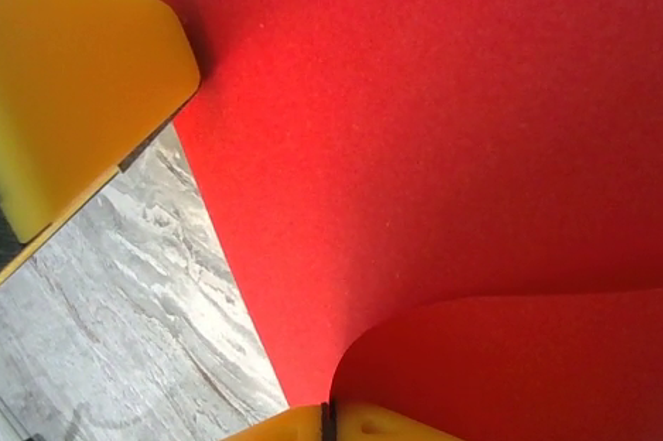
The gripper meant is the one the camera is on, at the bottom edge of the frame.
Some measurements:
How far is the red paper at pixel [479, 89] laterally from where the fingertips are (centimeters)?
1.6 centimeters to the right

